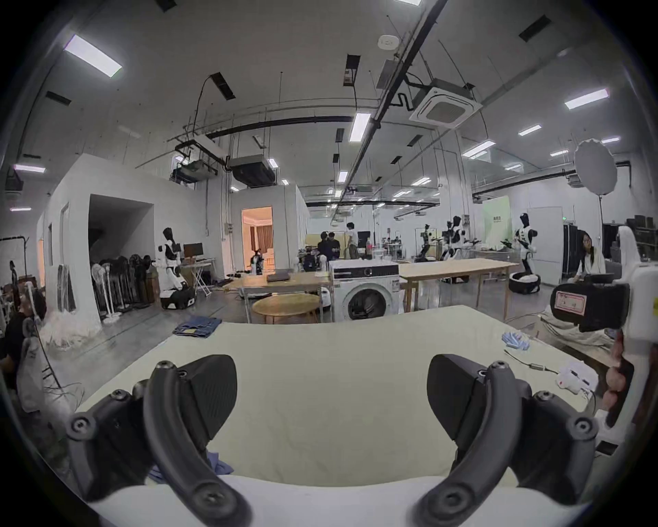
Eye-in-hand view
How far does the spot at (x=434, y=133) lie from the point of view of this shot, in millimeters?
5502
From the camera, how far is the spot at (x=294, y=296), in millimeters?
2324
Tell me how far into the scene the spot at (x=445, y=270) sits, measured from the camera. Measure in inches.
67.4
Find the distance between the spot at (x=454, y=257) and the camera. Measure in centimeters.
397.8
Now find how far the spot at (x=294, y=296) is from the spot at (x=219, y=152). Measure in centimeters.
401.6
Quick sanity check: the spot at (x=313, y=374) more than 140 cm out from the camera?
no
